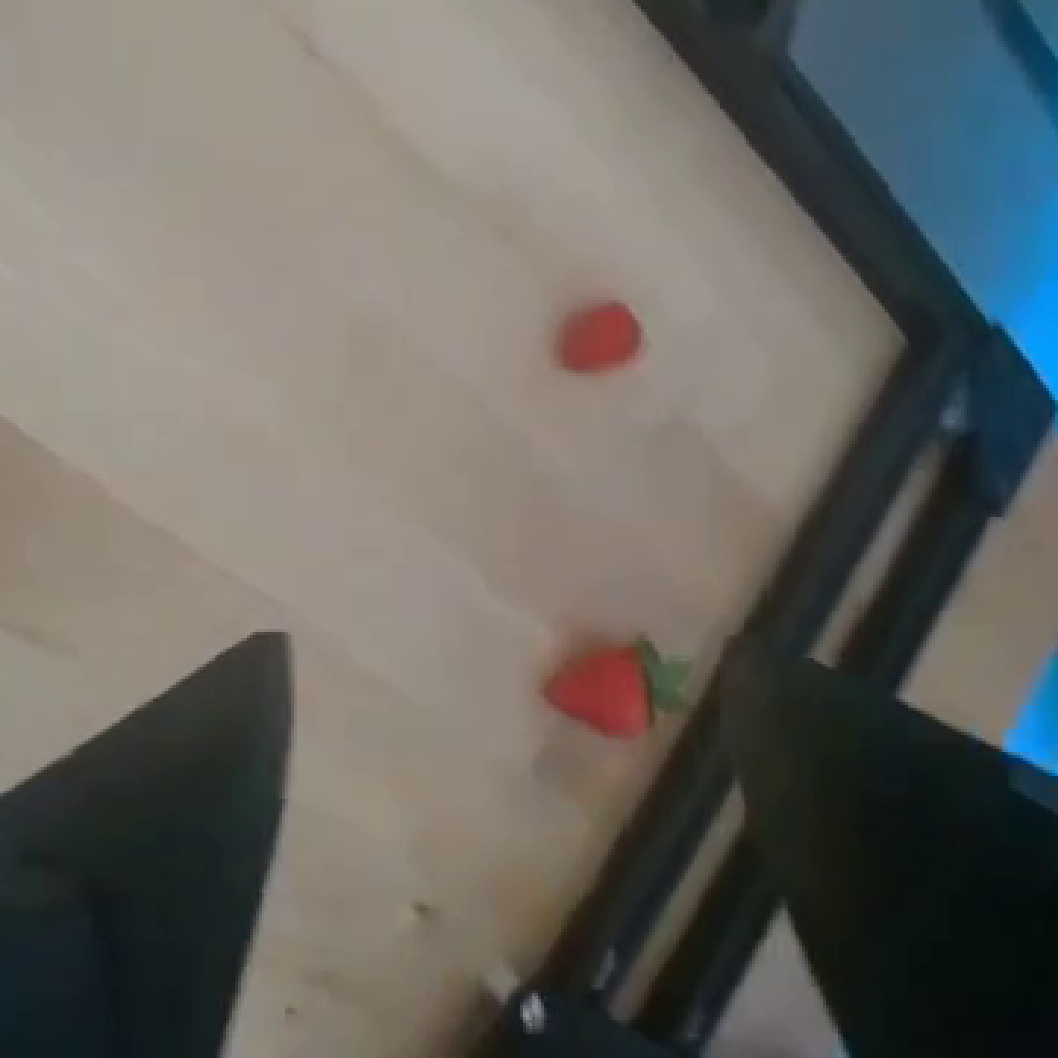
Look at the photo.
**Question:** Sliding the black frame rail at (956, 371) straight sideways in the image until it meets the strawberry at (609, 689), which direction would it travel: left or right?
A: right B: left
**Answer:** B

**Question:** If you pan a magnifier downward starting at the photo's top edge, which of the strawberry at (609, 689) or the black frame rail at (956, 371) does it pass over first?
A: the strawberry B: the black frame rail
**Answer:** B

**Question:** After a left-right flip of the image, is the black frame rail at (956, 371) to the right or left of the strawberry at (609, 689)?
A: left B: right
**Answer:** A

